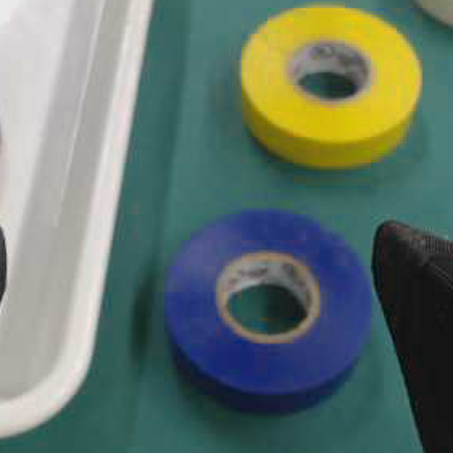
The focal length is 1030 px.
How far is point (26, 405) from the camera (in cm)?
31.9
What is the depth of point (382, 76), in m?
0.425
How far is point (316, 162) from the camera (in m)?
0.419
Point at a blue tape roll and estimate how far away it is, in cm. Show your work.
Location: (263, 374)
Endpoints: (165, 311), (371, 311)
Apparent size = 371 − 165 = 206 px
Physical size ≈ 7.3 cm
Depth = focal length × physical size ÷ apparent size = 1030 × 7.3 ÷ 206 = 36.5 cm
